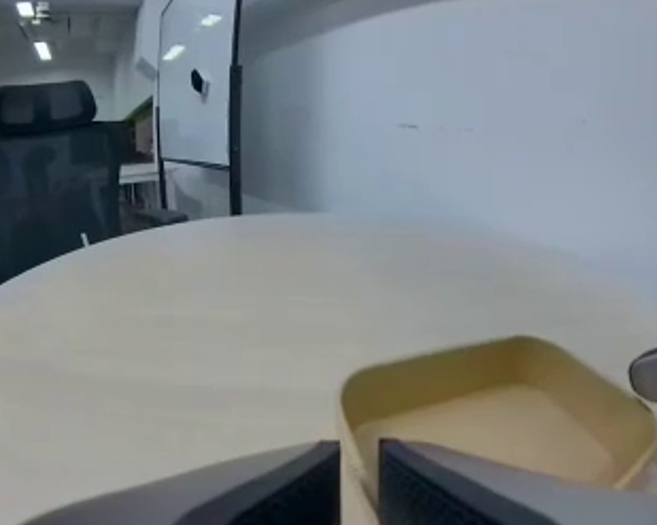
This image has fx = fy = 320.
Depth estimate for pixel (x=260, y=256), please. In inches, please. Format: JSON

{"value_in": 19.0}

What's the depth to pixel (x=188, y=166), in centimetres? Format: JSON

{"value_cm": 236.4}

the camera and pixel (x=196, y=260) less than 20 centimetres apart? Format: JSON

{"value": false}

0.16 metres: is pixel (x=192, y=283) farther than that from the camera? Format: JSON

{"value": true}

